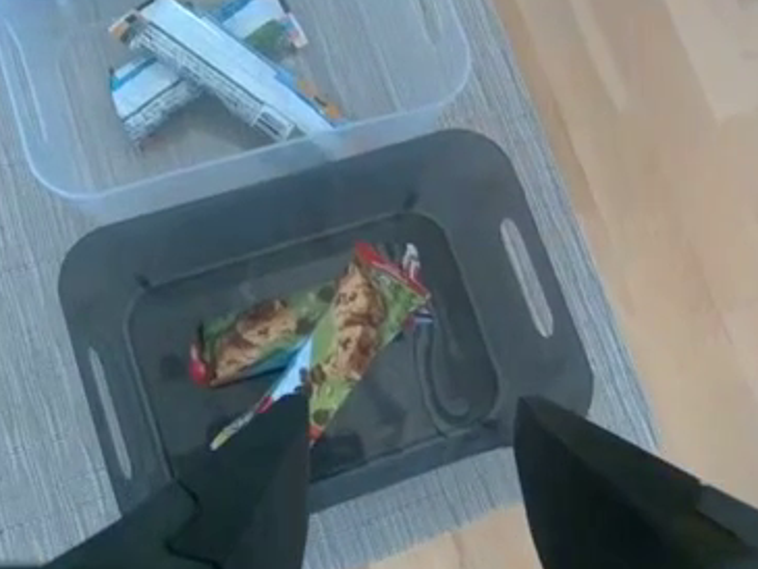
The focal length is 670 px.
How far is the dark tray at (179, 266) laterally from where the fingertips are? [centimetres] Reply in plain English. The horizontal offset in the image from the tool tip to the dark tray at (179, 266) is 8.9 centimetres left.
How far in front of the end effector tip, along its axis, is the dark tray at (179, 266)? [centimetres] Reply in plain English. The forward offset of the dark tray at (179, 266) from the gripper's fingertips along the approach axis is 22.5 centimetres.
